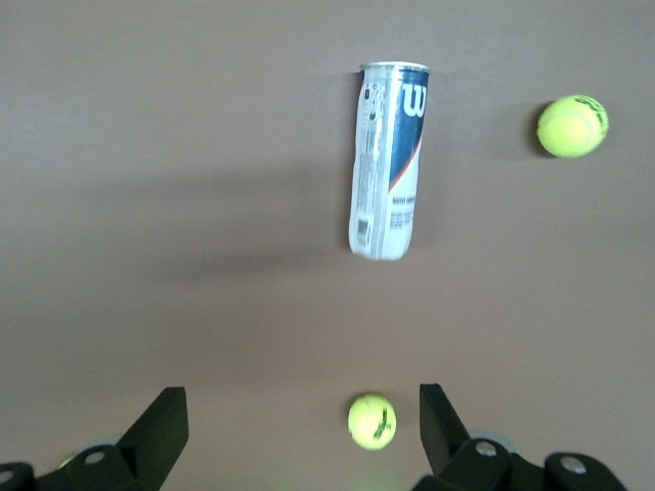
If a pan meant to centre the tennis ball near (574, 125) went the wrong way, which edge of the view would the tennis ball drift toward, right or left? Answer: right
If a wipe transition reveals the image starting from the right edge, is the gripper revealed before or after the tennis ball? Answer: after
